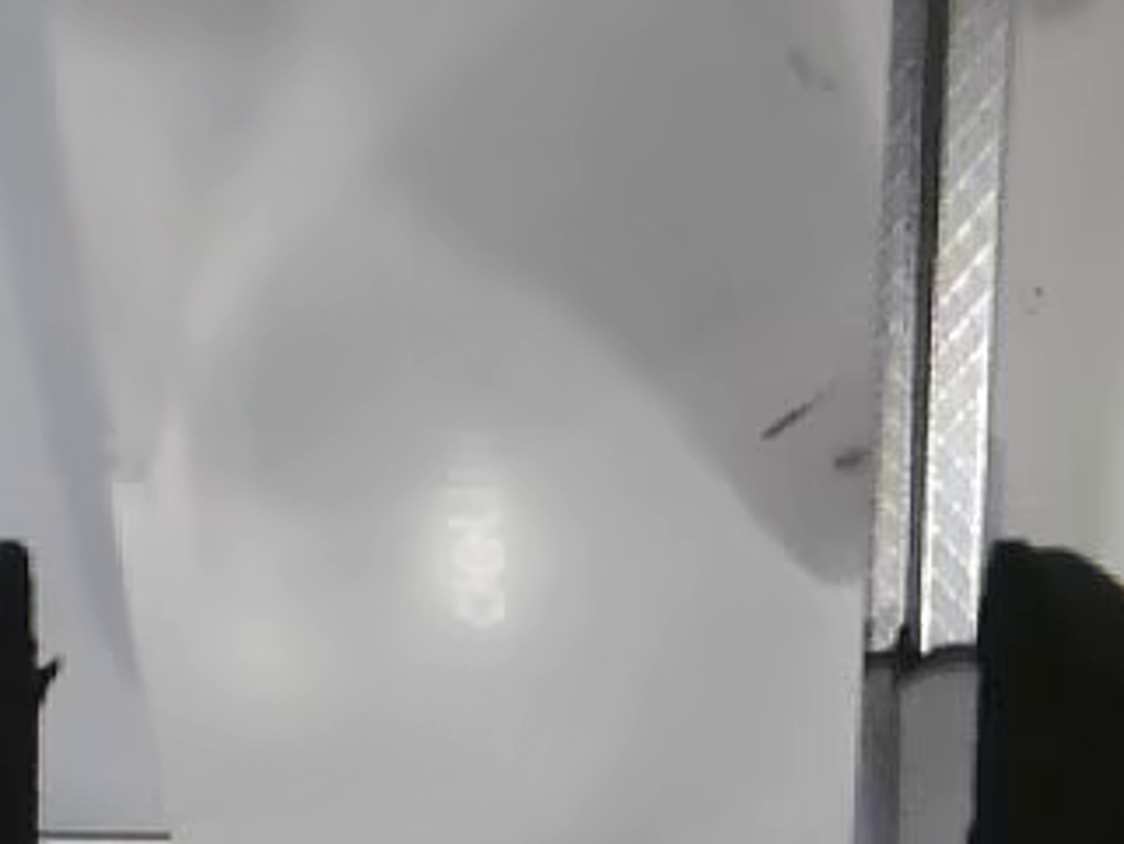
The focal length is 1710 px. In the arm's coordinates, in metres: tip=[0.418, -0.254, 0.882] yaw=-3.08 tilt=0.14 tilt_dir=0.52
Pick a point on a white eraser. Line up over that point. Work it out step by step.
White eraser: at (484, 302)
Where the gripper would land: (516, 533)
Error right in the image ≈ -0.003 m
Error up in the image ≈ 0.019 m
Image right, in the arm's axes = (cos(yaw), sin(yaw)) = (cos(-3.08), sin(-3.08)) = (-0.998, -0.062)
Image up, in the arm's axes = (-sin(yaw), cos(yaw)) = (0.062, -0.998)
Move = error right × image right + error up × image up = -0.003 × (-0.998, -0.062) + 0.019 × (0.062, -0.998) = (0.004, -0.019) m
Goal = tip + move = (0.418, -0.254) + (0.004, -0.019) = (0.422, -0.273) m
Distance to move = √(0.004² + (-0.019)²) = 0.019 m
Lined up already (within 0.02 m)? 0.019 < 0.02, so yes
